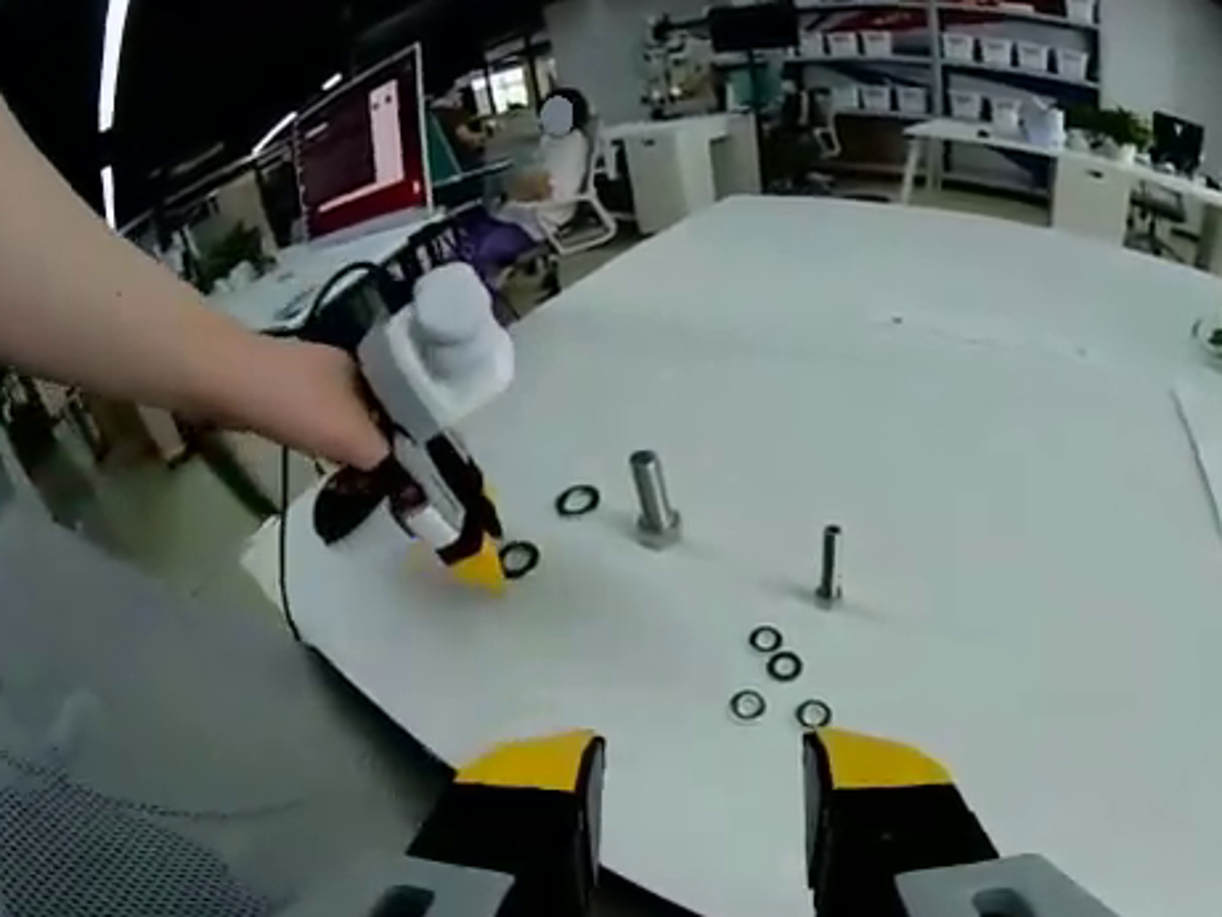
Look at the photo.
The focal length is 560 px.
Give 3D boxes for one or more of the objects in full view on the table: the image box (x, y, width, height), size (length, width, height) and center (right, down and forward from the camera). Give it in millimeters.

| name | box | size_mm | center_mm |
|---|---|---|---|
| metal bolt | [631, 451, 50, 98] | [28, 11, 66] | [28, 30, 360] |

